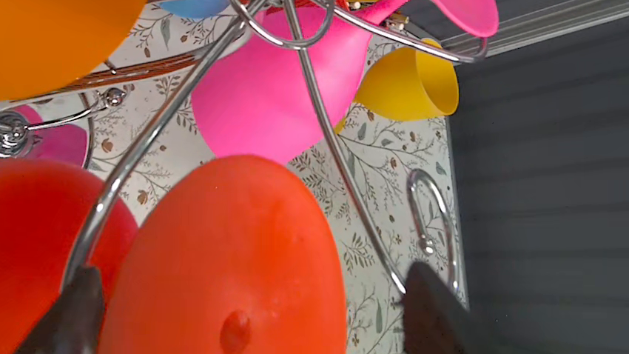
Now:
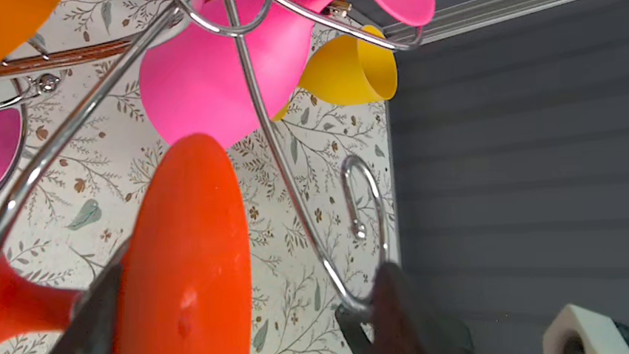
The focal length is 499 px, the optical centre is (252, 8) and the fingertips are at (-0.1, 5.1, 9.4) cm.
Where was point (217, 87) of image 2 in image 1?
[273, 101]
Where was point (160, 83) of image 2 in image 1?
[215, 98]
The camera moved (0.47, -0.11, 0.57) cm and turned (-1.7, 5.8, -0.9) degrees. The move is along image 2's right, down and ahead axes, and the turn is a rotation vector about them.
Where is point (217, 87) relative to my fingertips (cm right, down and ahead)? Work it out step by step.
Match in image 1: (273, 101)
Lens distortion: small
Corrected for the turn = (273, 101) rotated by (1.7, -5.8, 0.9) degrees = (221, 86)
Parallax in x = 221 - 217 = 4 px, too small to triangulate
Depth by eye ~ 27.6 cm
Right of the camera ~ -1.9 cm
Down from the camera ~ 4.0 cm
Offset = (right, down, depth) - fingertips = (-1.9, 4.0, 27.6) - (-0.1, 5.1, 9.4) = (-1.8, -1.1, 18.2) cm
Between the fingers? no
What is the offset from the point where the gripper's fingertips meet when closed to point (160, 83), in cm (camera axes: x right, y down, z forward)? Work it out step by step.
Match in image 1: (215, 98)
Lens distortion: small
Corrected for the turn = (215, 98) rotated by (1.7, -5.8, 0.9) degrees = (163, 83)
Parallax in x = 163 - 160 = 3 px, too small to triangulate
Depth by eye ~ 29.7 cm
Right of the camera ~ -5.5 cm
Down from the camera ~ 4.1 cm
Offset = (right, down, depth) - fingertips = (-5.5, 4.1, 29.7) - (-0.1, 5.1, 9.4) = (-5.4, -1.0, 20.3) cm
Between the fingers? no
